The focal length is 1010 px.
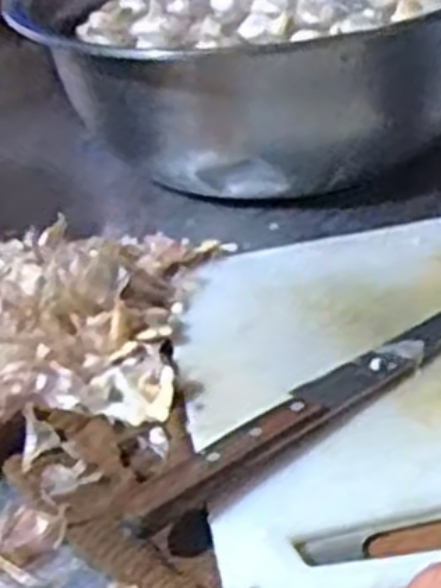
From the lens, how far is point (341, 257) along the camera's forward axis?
740 millimetres

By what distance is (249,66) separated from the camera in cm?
73.5

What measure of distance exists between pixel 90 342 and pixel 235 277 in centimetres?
13.0

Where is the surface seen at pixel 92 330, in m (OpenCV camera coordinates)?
(-0.081, 0.024, 0.654)

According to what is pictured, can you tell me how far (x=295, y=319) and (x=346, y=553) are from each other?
0.691ft

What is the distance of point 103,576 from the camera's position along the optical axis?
0.507m

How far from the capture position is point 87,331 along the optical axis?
2.140 ft

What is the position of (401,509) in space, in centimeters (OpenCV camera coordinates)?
(9.3, 11.1, 51.2)

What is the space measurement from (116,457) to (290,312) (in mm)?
166

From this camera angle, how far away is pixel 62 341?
0.646 m

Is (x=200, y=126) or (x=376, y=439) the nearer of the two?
(x=376, y=439)

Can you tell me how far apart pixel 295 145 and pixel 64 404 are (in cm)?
28.9

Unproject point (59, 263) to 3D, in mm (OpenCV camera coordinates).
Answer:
(-103, -19, 663)

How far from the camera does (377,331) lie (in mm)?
637

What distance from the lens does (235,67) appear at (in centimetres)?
74.1

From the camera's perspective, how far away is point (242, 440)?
54.4 centimetres

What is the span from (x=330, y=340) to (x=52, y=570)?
228 millimetres

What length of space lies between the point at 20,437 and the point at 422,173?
42.7 cm

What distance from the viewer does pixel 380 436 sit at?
0.551 meters
